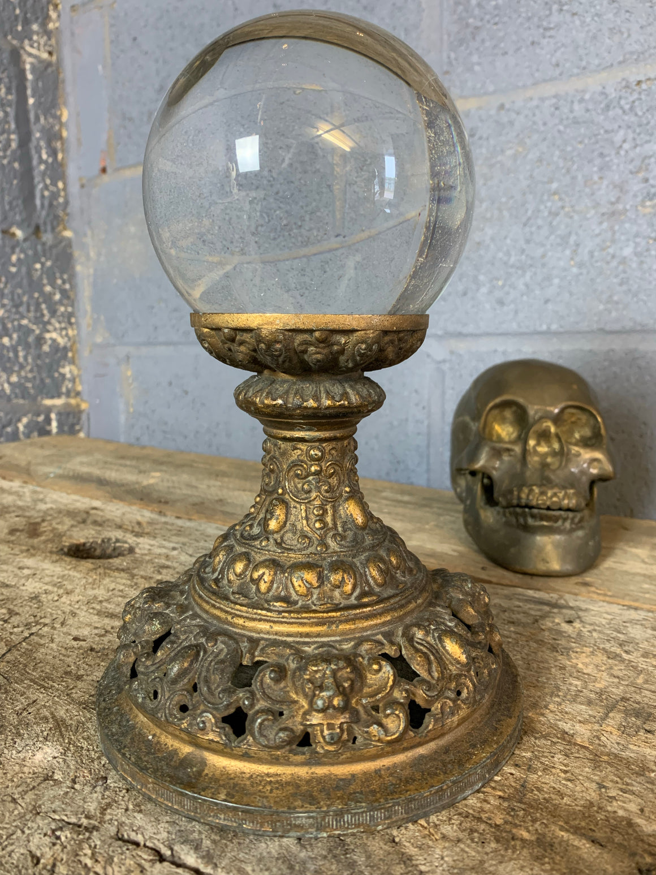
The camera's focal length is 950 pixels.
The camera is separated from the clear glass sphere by 335 mm.
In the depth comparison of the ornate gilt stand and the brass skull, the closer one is the ornate gilt stand.
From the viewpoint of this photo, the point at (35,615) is 451 mm away.
